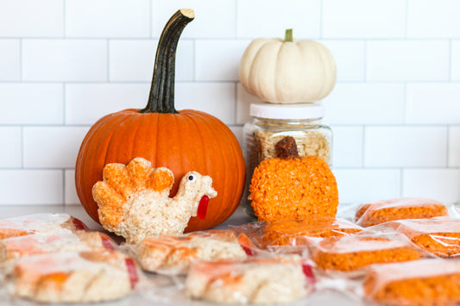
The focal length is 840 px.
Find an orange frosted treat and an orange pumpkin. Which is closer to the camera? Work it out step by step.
Orange frosted treat: at (363, 251), depth ~ 91.7 cm
Orange pumpkin: at (166, 139), depth ~ 102.7 cm
Compare the depths: 91.7 < 102.7
Closer to the camera: orange frosted treat
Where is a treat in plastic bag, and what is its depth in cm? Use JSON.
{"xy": [73, 277], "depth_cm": 83.4}
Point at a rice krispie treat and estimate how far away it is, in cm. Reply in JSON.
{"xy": [148, 200], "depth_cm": 98.8}
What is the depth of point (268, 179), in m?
1.045
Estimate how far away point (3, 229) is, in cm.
98.3
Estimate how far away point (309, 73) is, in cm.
109.6
